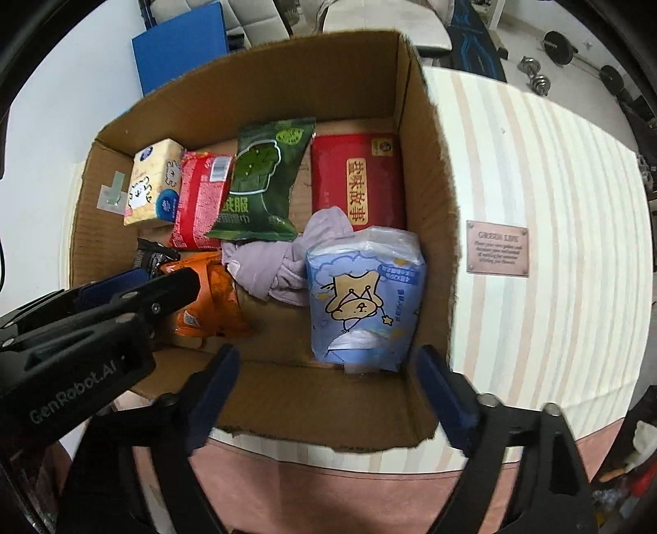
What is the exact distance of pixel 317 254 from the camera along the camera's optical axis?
0.450ft

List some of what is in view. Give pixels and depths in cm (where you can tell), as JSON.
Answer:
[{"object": "open cardboard box", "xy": [431, 230], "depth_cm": 12.8}, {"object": "blue tissue pack", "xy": [364, 296], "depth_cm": 15.3}, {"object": "striped table", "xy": [554, 206]}, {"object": "lilac cloth", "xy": [267, 263], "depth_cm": 18.1}]

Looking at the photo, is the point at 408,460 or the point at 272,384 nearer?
the point at 272,384

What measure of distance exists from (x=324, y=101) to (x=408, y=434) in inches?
9.85

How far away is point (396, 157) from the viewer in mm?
190

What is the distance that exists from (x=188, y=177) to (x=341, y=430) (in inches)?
9.74

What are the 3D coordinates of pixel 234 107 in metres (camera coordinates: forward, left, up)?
(0.184, 0.083, 0.157)

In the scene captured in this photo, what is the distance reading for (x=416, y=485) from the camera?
208 mm

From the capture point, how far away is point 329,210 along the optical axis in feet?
0.58

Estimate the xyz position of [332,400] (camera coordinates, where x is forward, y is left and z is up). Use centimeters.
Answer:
(15.5, -0.5, -8.1)

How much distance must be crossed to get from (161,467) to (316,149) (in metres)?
0.23

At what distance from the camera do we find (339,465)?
224mm

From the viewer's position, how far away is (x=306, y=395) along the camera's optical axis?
0.16m

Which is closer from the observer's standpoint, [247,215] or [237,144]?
[247,215]

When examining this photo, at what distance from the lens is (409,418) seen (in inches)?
4.89

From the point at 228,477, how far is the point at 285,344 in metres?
0.24

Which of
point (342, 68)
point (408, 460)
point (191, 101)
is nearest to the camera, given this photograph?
point (342, 68)

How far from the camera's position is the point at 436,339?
11.5 cm
